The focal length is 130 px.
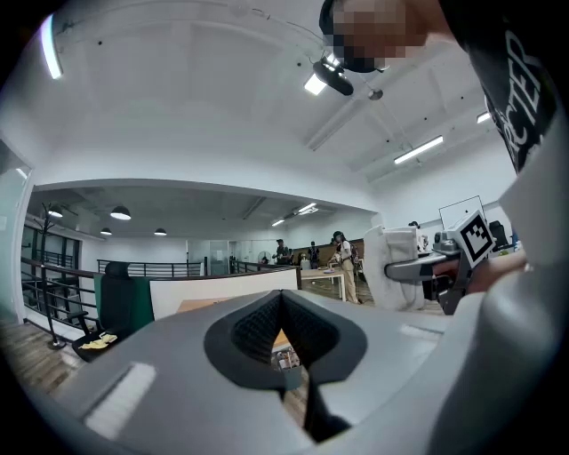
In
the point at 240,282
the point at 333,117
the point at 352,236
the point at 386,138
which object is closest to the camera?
the point at 240,282

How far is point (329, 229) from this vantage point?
223.99 inches

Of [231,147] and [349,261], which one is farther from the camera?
[349,261]

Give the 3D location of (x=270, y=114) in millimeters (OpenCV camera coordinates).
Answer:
(-263, -2154, 2129)

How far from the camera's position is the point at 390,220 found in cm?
373.2

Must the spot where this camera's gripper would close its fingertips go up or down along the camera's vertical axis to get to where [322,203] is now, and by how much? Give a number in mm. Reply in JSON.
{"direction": "up", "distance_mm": 519}

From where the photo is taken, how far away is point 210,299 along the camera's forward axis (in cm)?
128.9

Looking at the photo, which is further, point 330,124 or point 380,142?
point 380,142

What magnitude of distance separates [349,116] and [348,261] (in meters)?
2.928

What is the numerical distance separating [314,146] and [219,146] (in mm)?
2095

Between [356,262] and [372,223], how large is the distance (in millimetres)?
2388

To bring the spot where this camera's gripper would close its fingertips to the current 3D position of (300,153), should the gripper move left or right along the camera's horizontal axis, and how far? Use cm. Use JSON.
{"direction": "right", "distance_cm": 34.0}

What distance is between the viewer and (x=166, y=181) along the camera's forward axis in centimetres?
133.8

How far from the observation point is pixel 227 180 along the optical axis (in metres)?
1.702

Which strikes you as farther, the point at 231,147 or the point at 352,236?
the point at 352,236

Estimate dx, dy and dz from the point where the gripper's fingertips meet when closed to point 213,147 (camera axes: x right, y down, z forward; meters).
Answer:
(-1.061, -1.222, 1.591)

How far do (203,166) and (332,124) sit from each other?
2.576 meters

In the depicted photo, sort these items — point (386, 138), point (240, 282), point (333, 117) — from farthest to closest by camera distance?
1. point (386, 138)
2. point (333, 117)
3. point (240, 282)

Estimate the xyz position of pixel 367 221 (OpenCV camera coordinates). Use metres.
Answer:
(3.130, -0.164, 4.577)

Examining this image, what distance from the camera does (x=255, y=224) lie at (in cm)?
642.7

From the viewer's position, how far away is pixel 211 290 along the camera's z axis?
4.347 feet

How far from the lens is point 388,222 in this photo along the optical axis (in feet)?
12.451

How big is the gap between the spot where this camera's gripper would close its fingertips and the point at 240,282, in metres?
1.617

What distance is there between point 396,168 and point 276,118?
3911mm

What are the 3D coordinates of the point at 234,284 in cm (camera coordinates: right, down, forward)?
(-59.4, 69.9, 146.1)

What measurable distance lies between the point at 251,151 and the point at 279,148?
2.006 feet

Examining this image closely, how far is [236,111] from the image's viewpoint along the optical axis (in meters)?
1.963
